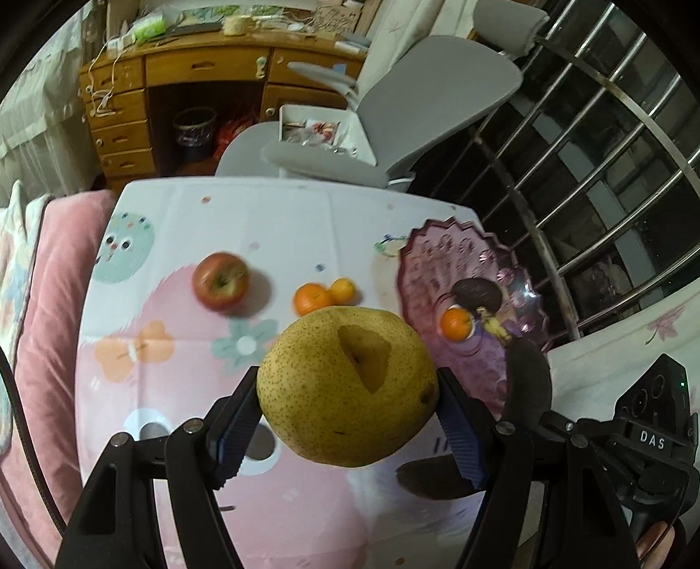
depth of pixel (122,200)	30.8 cm
pixel (167,255) depth value	29.8 cm
lens-to-pixel (280,411) distance	8.1 cm
